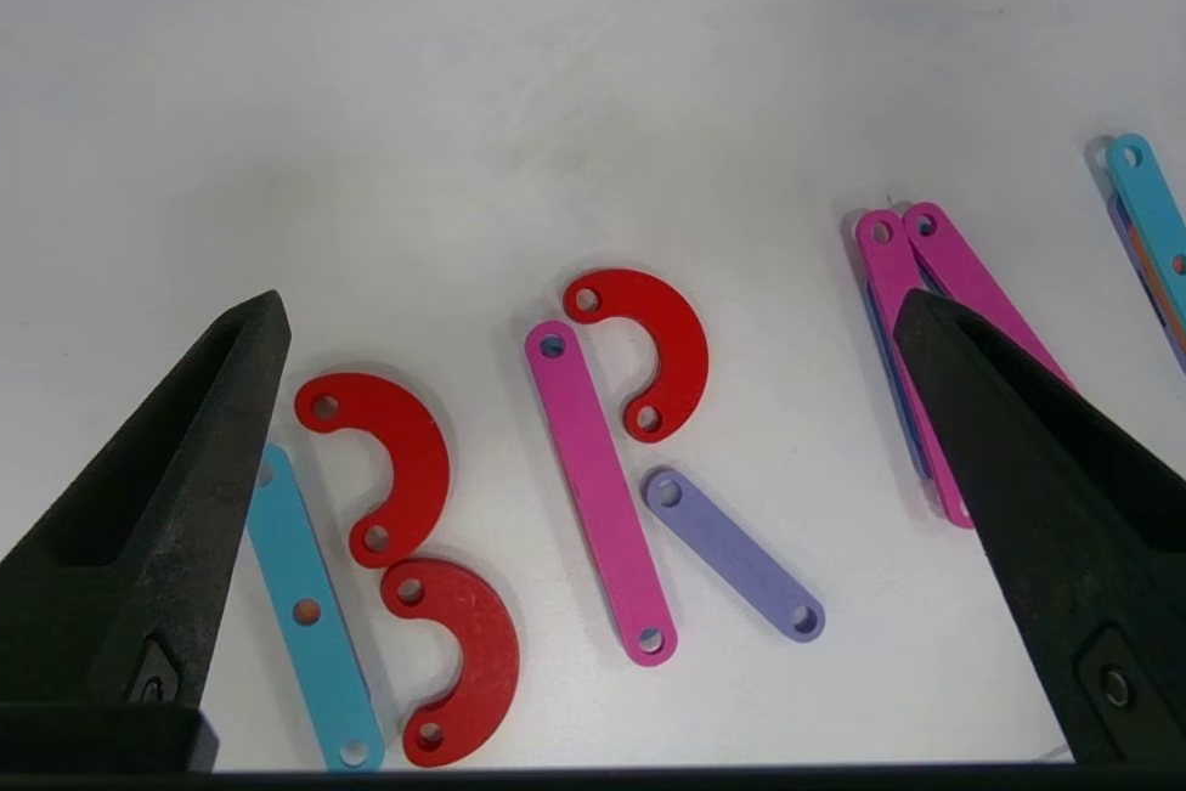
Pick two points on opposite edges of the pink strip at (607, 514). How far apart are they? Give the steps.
Actual size: about 13.1 cm
Opposite edges: (543, 323), (657, 664)
Size in pixels = sqrt((657 - 543)^2 + (664 - 323)^2) = 360 px
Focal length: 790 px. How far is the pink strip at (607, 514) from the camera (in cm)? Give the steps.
Distance from the camera = focal length * actual size / size in pixels = 790 * 13.1 / 360 = 28.7 cm
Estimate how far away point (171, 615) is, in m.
0.08
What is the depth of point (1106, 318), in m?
0.33
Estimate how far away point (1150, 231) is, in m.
0.33
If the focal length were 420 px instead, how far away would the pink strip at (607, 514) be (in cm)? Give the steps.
Distance from the camera = focal length * actual size / size in pixels = 420 * 13.1 / 360 = 15.3 cm
